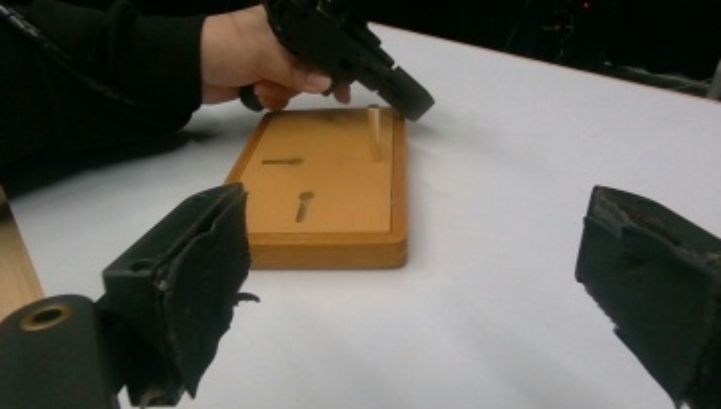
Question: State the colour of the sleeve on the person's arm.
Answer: The sleeve is black.

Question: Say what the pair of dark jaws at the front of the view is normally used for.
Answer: Gripping and holding objects

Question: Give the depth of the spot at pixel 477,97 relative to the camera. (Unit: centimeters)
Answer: 42.4 centimeters

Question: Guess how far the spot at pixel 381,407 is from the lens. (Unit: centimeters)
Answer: 18.3 centimeters

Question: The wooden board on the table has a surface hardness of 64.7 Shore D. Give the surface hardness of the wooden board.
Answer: 64.7 Shore D

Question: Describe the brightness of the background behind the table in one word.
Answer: Dark

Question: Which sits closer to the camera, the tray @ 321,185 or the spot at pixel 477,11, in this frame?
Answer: the tray @ 321,185

